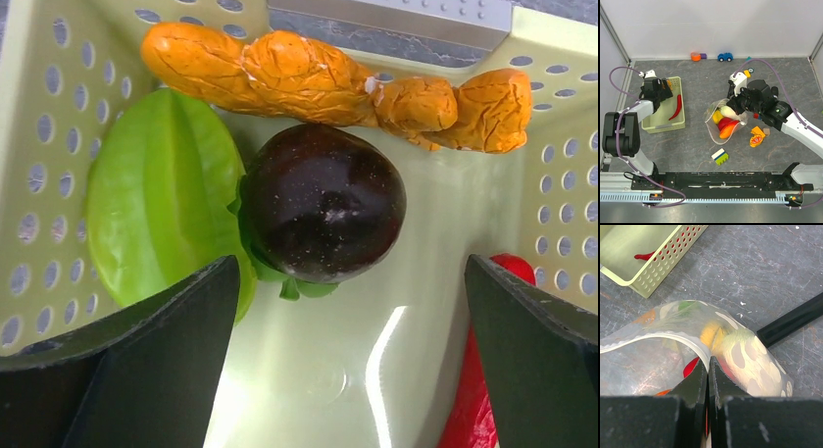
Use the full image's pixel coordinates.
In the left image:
1. Where's the pale green basket at pixel [4, 174] relative to the claw, left or right? Use a full sentence.
To line up with the pale green basket at pixel [4, 174], the gripper must shift left.
2. depth from camera for the pale green basket at pixel [4, 174]
(in cm) Use a full sentence.
Relative to the camera, the pale green basket at pixel [4, 174] sits at a depth of 10.9 centimetres.
